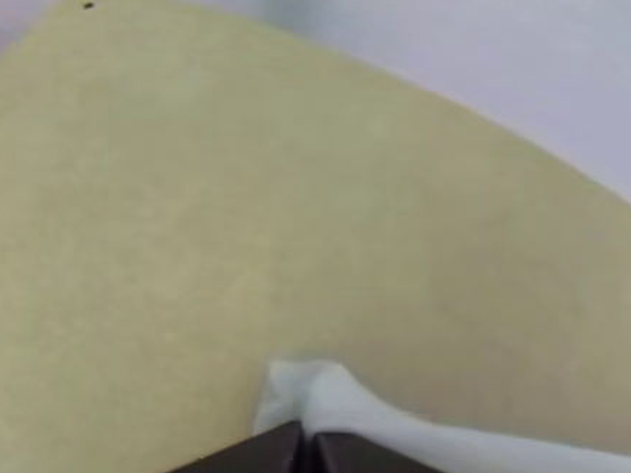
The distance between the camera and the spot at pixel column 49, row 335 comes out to 18.6 cm.
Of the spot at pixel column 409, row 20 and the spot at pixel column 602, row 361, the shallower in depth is the spot at pixel column 602, row 361.
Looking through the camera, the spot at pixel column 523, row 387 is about 22.3 cm away.
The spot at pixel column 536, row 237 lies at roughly 26.6 cm from the camera.
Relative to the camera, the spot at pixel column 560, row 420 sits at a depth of 21.9 cm.
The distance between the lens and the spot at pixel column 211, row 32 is 28.4 cm.
